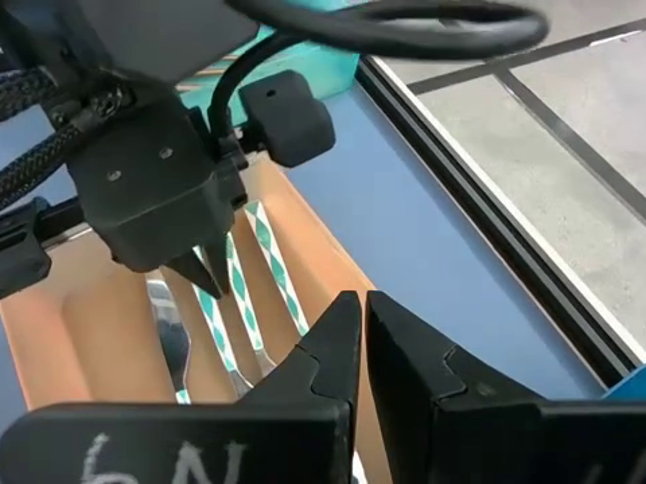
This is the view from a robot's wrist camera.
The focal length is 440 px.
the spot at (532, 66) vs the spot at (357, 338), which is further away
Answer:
spot at (532, 66)
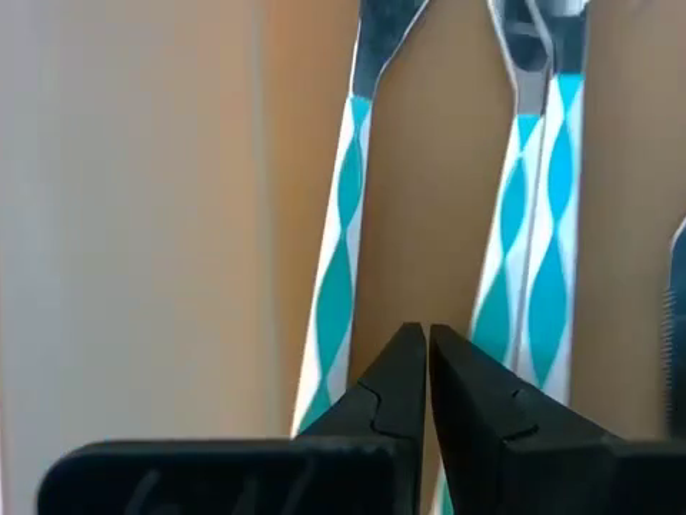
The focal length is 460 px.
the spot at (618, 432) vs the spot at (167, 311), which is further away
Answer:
spot at (167, 311)
